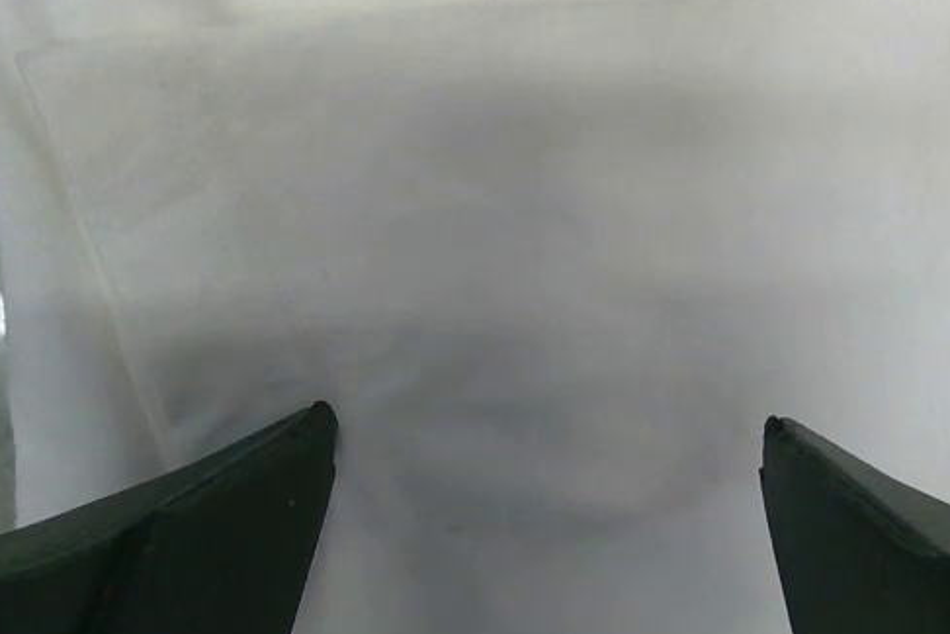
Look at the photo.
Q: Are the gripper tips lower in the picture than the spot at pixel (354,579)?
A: No.
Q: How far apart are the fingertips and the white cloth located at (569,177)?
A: Looks like 5.6 cm.
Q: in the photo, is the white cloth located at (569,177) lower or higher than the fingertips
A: The white cloth located at (569,177) is higher in the photo.
